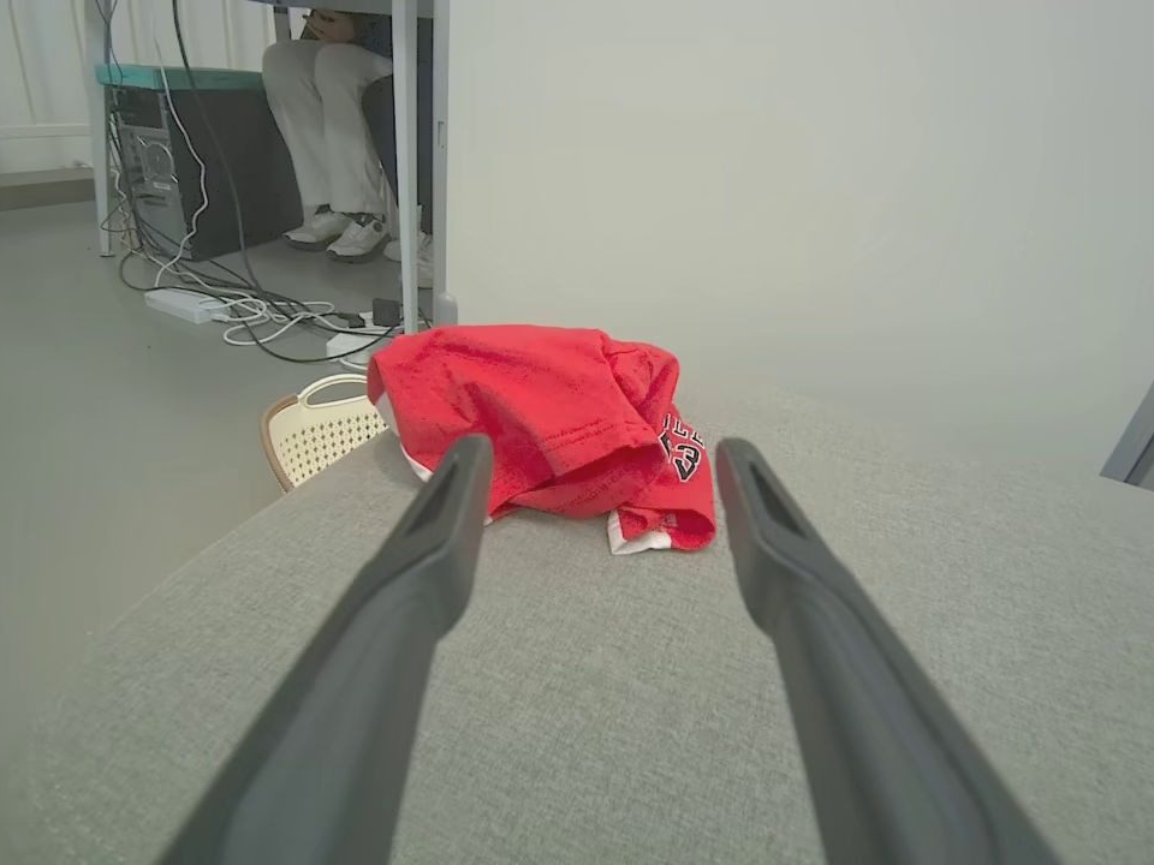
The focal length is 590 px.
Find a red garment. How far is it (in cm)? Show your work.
Pixel: (560, 392)
Endpoints: (541, 327), (541, 509)
Span in pixels = 509 - 327 = 182 px
True span ≈ 10.0 cm
Depth = focal length · true span / span in pixels = 590 · 10.0 / 182 = 32.4 cm
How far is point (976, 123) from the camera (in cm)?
63.2
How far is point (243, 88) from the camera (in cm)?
178.7
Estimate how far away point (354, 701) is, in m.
0.061
